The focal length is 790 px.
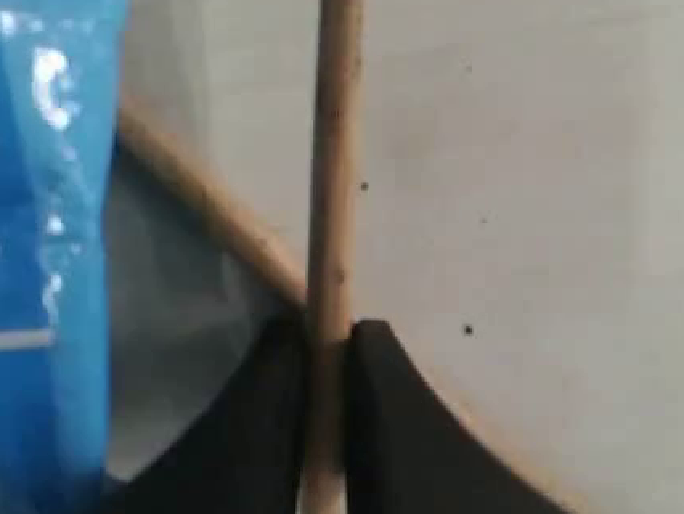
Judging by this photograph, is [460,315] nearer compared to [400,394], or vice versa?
[400,394]

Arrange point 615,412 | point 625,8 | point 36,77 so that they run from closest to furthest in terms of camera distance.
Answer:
point 36,77, point 625,8, point 615,412

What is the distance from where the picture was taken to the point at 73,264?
77 mm

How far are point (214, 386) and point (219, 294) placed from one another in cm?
1.6

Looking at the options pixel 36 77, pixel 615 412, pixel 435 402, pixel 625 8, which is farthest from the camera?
pixel 615 412

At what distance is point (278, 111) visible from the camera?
0.119 m

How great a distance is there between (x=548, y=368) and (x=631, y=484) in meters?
0.032

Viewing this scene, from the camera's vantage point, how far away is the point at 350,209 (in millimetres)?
122

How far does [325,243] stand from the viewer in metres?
0.122

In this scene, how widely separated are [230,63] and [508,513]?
0.241 ft

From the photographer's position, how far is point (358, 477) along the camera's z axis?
0.107 metres

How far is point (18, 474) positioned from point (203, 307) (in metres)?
0.050

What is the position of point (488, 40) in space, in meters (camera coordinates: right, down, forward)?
(0.022, -0.033, 0.118)

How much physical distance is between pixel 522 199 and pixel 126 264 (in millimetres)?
64

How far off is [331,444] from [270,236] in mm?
32

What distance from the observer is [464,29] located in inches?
4.61

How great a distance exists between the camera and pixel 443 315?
0.133 m

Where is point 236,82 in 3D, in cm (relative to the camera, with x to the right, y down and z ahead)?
(-1.6, -2.6, 11.6)

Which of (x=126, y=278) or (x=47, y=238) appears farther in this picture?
(x=126, y=278)

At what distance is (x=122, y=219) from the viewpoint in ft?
0.396

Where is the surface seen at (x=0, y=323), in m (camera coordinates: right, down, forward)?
(-0.032, 0.006, 0.075)

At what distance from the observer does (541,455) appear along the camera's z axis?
0.147m

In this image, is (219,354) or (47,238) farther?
(219,354)
